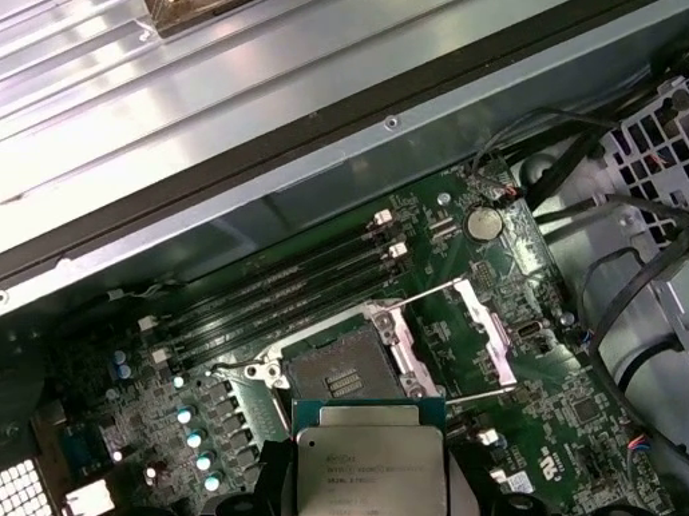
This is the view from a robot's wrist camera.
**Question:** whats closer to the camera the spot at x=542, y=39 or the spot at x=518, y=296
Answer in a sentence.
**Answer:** In the depth comparison of the spot at x=542, y=39 and the spot at x=518, y=296, the closer one is the spot at x=542, y=39.

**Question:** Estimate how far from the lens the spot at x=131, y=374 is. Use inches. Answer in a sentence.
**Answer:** The z-distance from the camera to the spot at x=131, y=374 is 12 inches.

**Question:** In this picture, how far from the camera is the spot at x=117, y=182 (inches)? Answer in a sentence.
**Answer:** The spot at x=117, y=182 appears at a camera distance of 14 inches.

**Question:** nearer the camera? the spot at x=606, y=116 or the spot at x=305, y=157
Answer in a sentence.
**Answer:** Of the spot at x=606, y=116 and the spot at x=305, y=157, nearest the camera position is the spot at x=305, y=157.

